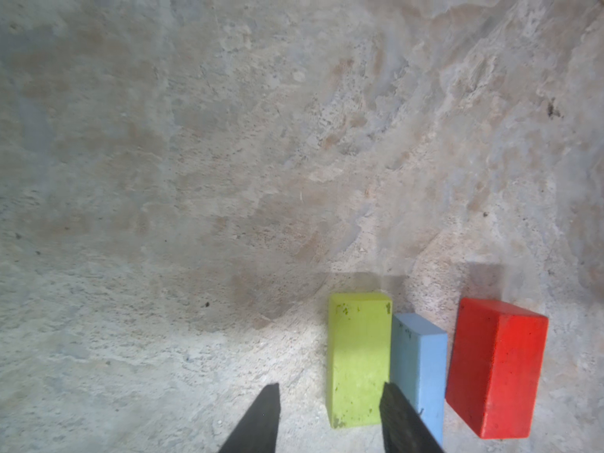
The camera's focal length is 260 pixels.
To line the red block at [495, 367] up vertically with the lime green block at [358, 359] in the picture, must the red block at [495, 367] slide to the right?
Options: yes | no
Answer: no
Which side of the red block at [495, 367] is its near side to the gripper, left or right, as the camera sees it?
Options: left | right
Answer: left
